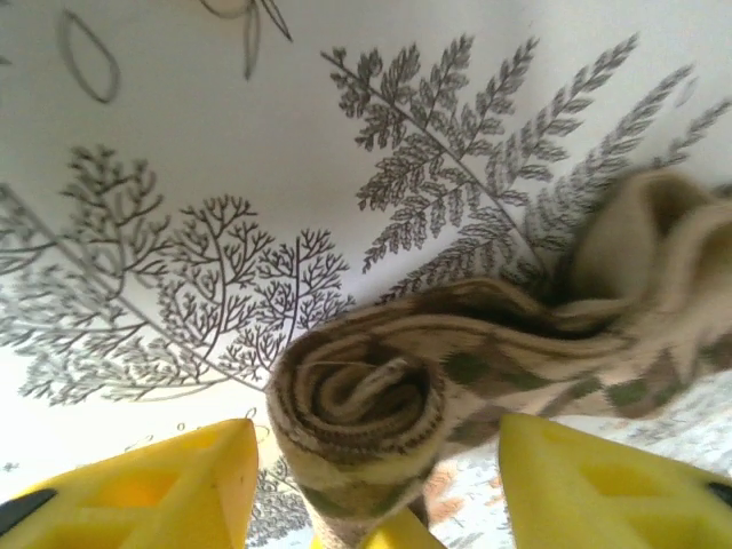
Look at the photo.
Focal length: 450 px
the surface at x=231, y=252 distance from viewpoint (centimetres): 7.4
the surface at x=271, y=303 distance from viewpoint (centimetres): 8.4
the surface at x=356, y=46 distance from viewpoint (centimetres): 6.0
the surface at x=126, y=476 distance from viewpoint (centimetres): 7.1
the surface at x=566, y=141 distance from viewpoint (centimetres): 8.5
the surface at x=430, y=268 distance from viewpoint (centimetres): 9.4
the surface at x=593, y=196 range from camera (centimetres): 9.9
